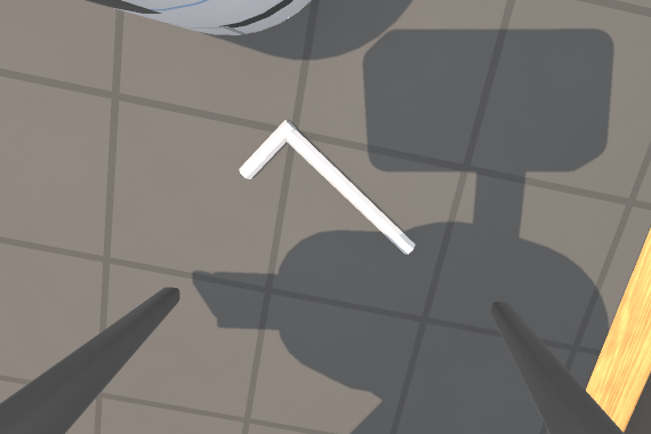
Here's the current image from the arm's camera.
Relative to the jaws, the side-to-side position of the spot at x=459, y=217 is 4 centimeters right.
The fingertips would draw level with the hex key after a forward move of 1 centimeter.
The gap between the jaw tips and the spot at x=338, y=300 is about 2 centimeters.
